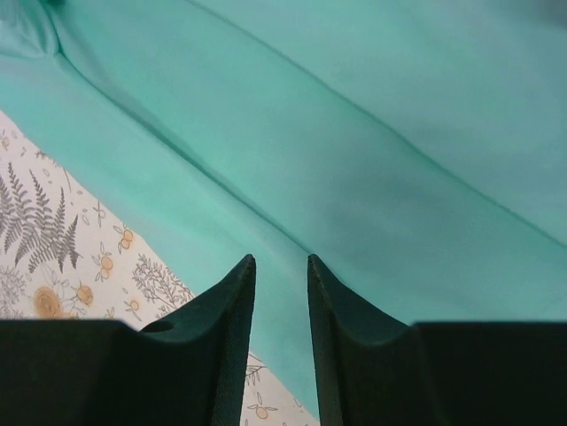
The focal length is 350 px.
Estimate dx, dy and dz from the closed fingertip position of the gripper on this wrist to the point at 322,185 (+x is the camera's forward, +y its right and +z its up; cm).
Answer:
(6.3, 2.5, 3.8)

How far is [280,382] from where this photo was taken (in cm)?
24.4

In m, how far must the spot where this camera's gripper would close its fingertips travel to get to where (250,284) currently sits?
0.031

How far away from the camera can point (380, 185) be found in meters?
0.200

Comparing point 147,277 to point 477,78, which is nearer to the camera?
point 477,78

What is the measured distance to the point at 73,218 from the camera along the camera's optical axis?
0.300 meters

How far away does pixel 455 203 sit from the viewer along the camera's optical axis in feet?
0.611

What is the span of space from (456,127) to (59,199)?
314mm

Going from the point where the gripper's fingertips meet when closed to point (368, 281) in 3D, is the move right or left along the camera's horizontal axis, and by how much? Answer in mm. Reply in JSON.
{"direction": "right", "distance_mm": 52}

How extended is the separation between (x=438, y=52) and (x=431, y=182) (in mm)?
67

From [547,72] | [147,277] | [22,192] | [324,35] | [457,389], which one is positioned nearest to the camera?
[457,389]

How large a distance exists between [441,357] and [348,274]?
18.6 cm

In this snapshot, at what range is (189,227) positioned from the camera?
0.253m

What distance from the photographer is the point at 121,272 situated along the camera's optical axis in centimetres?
28.7

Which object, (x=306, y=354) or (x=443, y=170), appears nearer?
(x=443, y=170)

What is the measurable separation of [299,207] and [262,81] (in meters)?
0.082

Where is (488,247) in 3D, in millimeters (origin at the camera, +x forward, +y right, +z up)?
(183, 109, -16)

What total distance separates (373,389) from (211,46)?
233 mm

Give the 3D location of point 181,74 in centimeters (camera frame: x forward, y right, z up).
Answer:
(23.9, -7.1, 9.8)

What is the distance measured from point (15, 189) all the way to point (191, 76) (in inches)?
8.70

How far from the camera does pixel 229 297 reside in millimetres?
95

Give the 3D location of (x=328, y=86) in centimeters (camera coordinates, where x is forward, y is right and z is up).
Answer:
(20.3, 2.6, 7.6)

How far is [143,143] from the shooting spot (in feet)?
0.852

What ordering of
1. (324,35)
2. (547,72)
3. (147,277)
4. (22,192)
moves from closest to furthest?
(547,72)
(324,35)
(147,277)
(22,192)

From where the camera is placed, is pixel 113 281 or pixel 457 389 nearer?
pixel 457 389

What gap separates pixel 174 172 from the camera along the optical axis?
0.252 m

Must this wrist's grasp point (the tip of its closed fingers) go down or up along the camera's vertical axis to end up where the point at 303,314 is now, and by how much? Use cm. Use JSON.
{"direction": "down", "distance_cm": 4.5}
